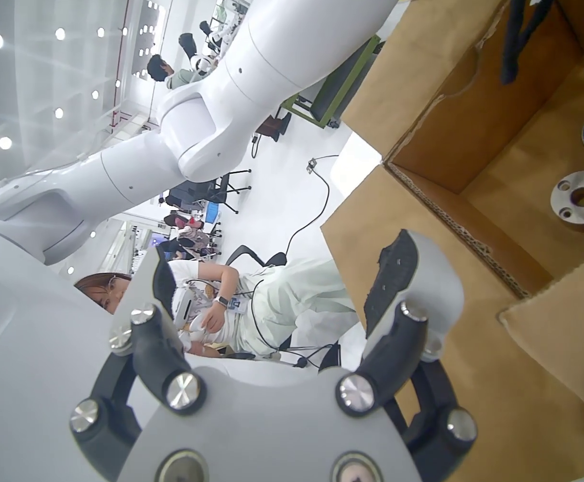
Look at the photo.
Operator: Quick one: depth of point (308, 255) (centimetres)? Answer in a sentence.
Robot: In camera coordinates, point (308, 255) has a depth of 179.3cm.
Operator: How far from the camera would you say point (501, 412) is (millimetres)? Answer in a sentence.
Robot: The range from the camera to point (501, 412) is 139mm.
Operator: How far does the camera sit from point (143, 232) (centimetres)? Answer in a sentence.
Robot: Point (143, 232) appears at a camera distance of 414.5cm.
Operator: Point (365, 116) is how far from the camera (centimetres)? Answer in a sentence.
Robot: The camera is separated from point (365, 116) by 31.6cm.
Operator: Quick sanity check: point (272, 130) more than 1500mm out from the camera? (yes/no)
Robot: Yes.
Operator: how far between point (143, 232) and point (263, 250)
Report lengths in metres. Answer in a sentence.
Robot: Measured point to point, point (143, 232) and point (263, 250) are 3.022m apart.
